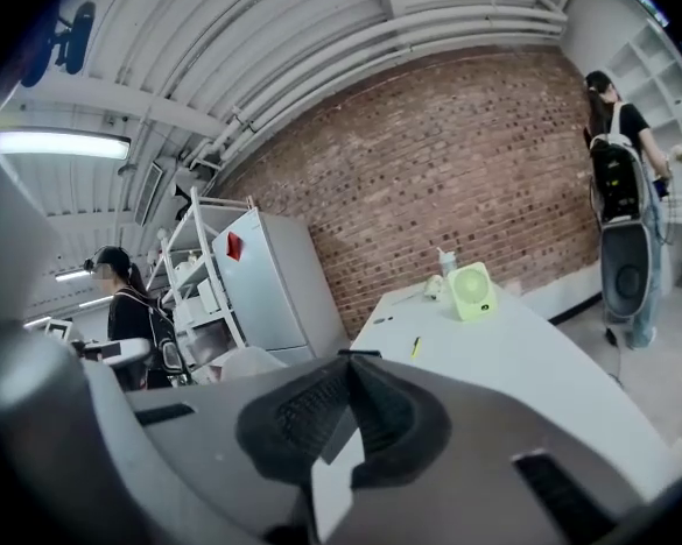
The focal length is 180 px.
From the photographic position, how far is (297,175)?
1.485 m

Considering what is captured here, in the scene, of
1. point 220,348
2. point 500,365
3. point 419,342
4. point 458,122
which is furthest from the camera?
point 220,348

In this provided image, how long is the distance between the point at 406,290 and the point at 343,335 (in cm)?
68.2

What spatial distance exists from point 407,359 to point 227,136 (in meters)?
2.091

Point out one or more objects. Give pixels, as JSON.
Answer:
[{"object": "white ceiling strip lamp", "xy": [60, 143]}]

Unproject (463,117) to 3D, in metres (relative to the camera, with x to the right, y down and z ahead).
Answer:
(0.926, -1.196, 0.901)

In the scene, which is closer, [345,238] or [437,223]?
[437,223]

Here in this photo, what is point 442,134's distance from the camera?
999 millimetres

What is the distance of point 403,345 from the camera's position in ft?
1.720

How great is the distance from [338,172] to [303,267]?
0.834m

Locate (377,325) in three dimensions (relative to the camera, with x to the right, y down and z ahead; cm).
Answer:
(16.0, 23.9, 76.6)

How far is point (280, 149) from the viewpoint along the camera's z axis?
59.24 inches

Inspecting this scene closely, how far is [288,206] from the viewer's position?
1577 millimetres

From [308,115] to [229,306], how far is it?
1824mm

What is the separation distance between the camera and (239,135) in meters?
1.358

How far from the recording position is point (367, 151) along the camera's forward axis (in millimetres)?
1230

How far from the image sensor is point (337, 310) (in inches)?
58.97
